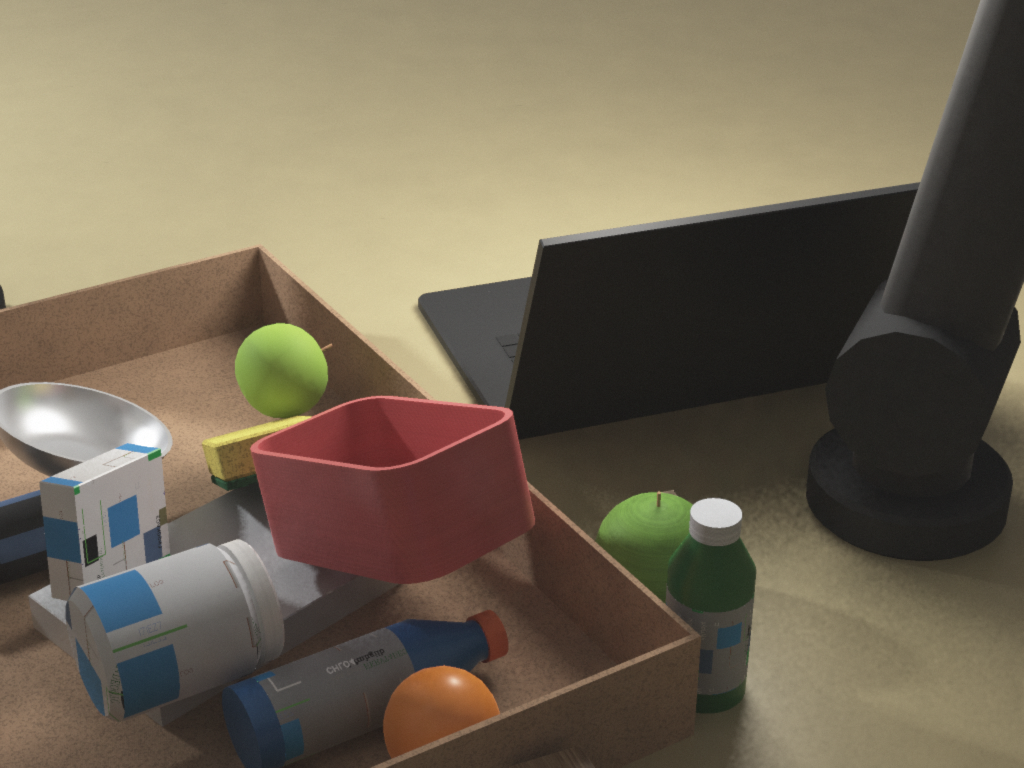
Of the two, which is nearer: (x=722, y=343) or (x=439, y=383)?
(x=722, y=343)

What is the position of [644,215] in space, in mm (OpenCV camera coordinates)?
(127, -161, 1665)

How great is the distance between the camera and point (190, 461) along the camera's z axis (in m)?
1.290

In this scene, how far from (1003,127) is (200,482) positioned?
609 millimetres

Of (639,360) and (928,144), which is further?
(928,144)

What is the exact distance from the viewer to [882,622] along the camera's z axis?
1.134 m

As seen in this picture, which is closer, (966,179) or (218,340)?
(966,179)

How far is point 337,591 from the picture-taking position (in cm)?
111.6

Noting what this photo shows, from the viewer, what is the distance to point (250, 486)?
1214 mm

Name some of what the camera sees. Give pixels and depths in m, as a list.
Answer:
- box [104, 517]: 1.072 m
- bowl [72, 425]: 1.231 m

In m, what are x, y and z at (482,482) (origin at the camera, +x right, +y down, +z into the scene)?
(-0.018, 0.058, 1.034)

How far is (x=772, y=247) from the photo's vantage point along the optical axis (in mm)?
1227

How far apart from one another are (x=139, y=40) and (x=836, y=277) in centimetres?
110.4

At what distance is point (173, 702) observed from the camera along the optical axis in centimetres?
100.2

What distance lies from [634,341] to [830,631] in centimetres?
26.4

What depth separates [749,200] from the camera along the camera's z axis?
169.5 cm

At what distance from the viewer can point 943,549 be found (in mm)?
1183

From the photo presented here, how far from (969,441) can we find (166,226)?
2.703ft
